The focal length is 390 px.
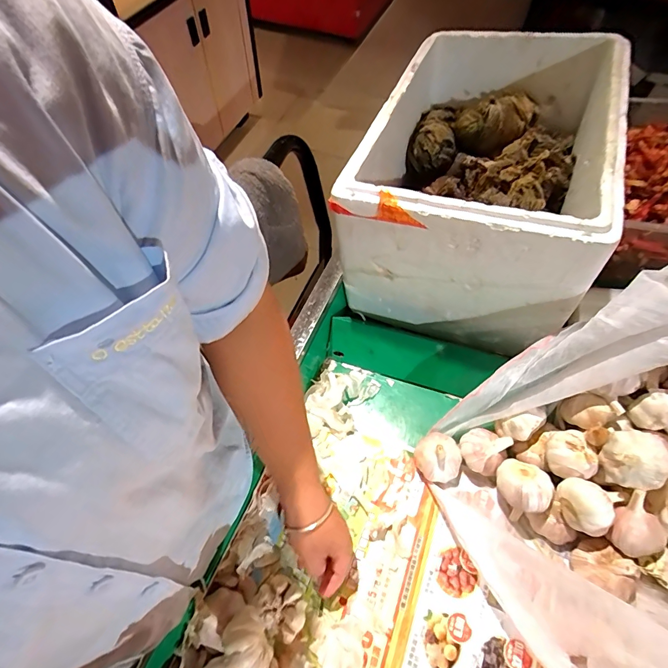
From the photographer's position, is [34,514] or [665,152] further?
[665,152]

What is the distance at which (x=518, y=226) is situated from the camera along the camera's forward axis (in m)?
0.381

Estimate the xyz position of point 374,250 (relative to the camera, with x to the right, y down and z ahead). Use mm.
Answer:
(50, -104, 487)

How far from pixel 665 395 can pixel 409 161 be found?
47.0 cm

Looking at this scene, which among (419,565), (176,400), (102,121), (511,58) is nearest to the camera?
(102,121)

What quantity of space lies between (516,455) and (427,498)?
0.118 meters

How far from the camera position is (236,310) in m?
0.301

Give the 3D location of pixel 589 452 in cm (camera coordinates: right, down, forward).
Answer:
(27.1, 12.5, 41.1)

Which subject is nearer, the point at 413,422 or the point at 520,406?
the point at 520,406

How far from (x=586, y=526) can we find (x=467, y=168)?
1.591 ft

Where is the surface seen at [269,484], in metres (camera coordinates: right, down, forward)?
(-0.081, 0.190, 0.489)

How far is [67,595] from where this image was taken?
20.6 cm

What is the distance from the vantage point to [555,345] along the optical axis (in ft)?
1.382

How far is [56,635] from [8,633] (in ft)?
0.130

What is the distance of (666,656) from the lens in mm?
335

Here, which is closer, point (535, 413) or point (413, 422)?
point (535, 413)

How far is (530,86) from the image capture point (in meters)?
0.625

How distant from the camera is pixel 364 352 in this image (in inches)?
22.34

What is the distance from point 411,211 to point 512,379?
0.218 m

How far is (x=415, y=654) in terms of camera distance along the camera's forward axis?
0.393 meters

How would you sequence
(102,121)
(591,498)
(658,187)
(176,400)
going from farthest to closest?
1. (658,187)
2. (591,498)
3. (176,400)
4. (102,121)

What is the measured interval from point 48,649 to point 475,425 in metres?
0.425

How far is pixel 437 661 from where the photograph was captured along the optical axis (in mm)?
388
